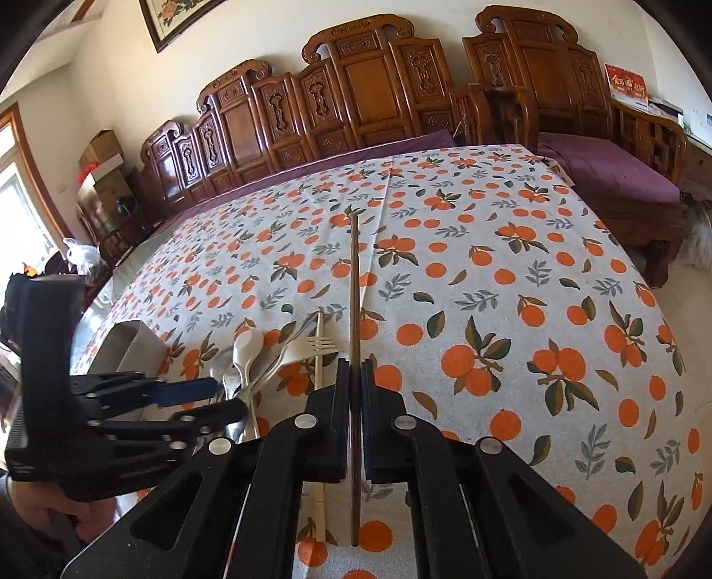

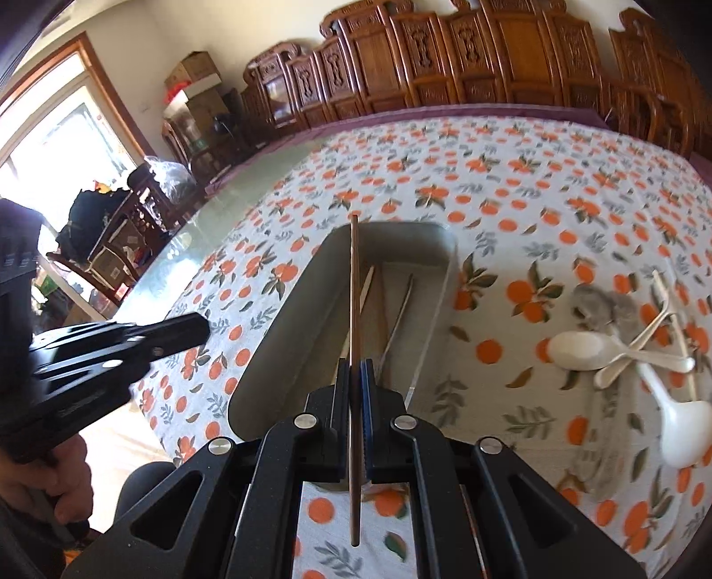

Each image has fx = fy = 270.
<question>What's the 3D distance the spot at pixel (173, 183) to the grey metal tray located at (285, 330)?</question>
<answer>Around 186.9 cm</answer>
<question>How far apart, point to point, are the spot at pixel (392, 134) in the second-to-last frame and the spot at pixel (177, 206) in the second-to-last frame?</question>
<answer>Around 148.0 cm</answer>
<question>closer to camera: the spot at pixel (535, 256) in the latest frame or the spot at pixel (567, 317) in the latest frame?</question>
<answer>The spot at pixel (567, 317) in the latest frame</answer>
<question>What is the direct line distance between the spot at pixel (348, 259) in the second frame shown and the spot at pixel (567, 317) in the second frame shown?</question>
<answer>Around 21.3 cm</answer>
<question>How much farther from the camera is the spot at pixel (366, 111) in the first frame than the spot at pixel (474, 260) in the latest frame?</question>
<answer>74.8 cm</answer>
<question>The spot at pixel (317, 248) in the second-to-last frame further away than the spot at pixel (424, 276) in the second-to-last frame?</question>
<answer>Yes</answer>
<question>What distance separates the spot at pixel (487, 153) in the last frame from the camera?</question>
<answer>Around 36.1 cm</answer>
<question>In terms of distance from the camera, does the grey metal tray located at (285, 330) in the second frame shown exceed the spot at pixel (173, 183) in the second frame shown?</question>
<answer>No</answer>
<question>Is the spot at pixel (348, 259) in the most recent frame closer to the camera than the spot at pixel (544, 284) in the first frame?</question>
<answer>No</answer>
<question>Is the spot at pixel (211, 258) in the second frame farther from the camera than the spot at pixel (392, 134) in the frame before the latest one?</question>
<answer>No</answer>
